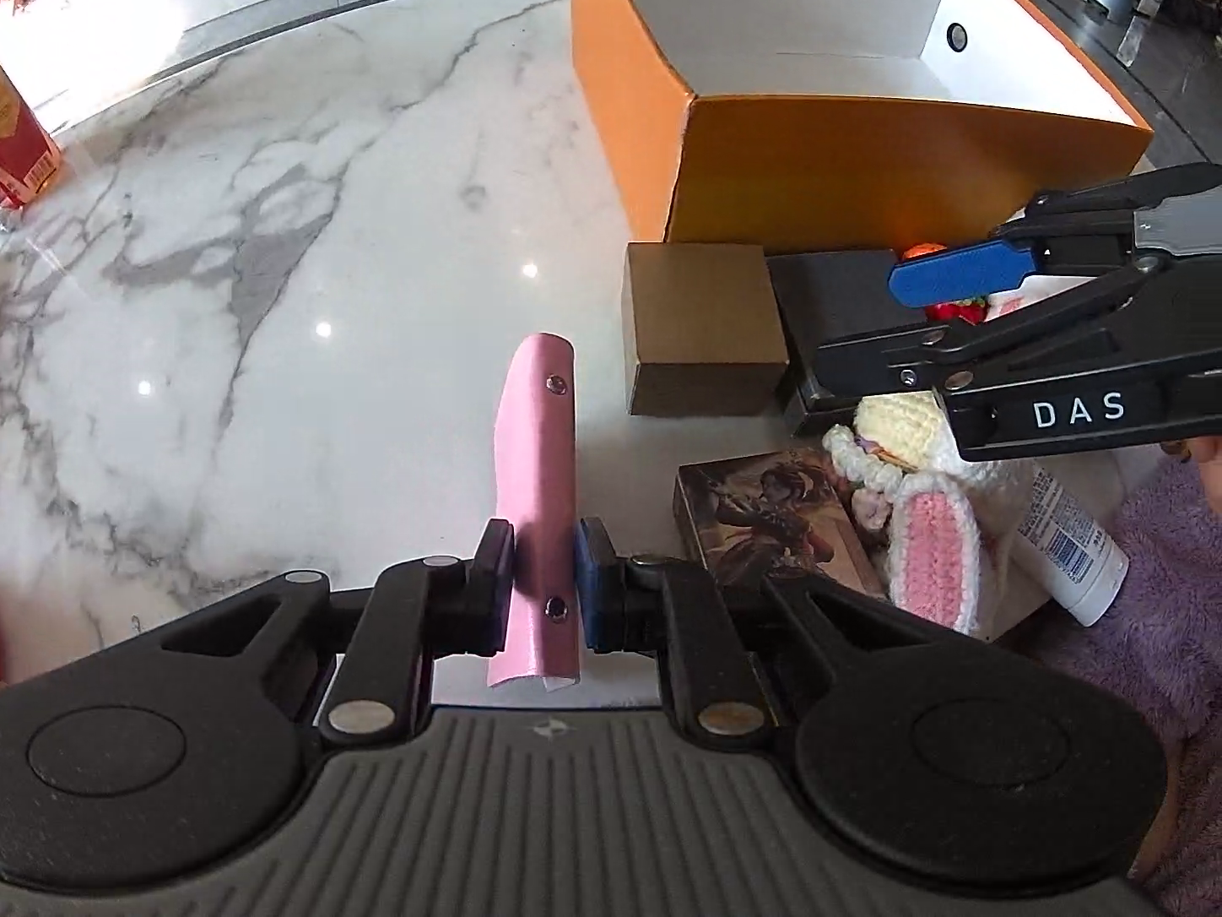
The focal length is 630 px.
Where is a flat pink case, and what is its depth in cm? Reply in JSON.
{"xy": [538, 485], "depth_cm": 14.1}
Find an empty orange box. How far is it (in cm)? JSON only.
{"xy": [841, 156], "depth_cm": 21.2}
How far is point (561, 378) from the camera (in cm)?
15.4
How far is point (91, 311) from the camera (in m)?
0.305
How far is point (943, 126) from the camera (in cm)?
19.9
